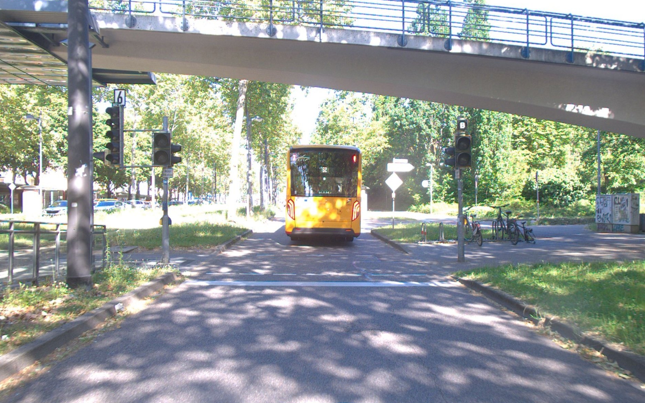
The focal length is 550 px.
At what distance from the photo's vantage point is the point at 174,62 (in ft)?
48.3

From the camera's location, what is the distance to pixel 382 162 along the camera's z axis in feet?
213

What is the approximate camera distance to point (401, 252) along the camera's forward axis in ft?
55.3

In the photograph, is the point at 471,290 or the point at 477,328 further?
the point at 471,290

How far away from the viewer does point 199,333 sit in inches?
256

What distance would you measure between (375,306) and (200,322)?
2.62m

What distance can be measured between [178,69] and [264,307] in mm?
9389

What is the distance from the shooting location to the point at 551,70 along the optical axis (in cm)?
1556

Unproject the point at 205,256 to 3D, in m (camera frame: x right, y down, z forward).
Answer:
(-3.17, 1.43, 15.01)

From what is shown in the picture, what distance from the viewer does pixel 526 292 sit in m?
8.24

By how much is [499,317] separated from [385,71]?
9281 mm

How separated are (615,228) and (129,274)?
18828 mm

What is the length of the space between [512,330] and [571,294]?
183cm

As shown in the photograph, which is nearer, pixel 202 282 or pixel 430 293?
pixel 430 293

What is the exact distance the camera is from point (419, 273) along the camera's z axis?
471 inches

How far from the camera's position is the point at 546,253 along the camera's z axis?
14.3 m

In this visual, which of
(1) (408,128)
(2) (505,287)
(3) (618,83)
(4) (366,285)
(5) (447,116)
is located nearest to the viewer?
(2) (505,287)

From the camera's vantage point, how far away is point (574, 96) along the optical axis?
15967 millimetres

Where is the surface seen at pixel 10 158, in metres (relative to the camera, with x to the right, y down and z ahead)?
(-33.30, -4.34, 59.43)

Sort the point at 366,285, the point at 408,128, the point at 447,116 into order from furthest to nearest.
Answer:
the point at 408,128 → the point at 447,116 → the point at 366,285

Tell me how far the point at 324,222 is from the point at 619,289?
36.0ft

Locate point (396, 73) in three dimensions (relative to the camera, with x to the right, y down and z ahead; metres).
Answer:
(2.07, -3.41, 15.35)

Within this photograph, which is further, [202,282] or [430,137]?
[430,137]
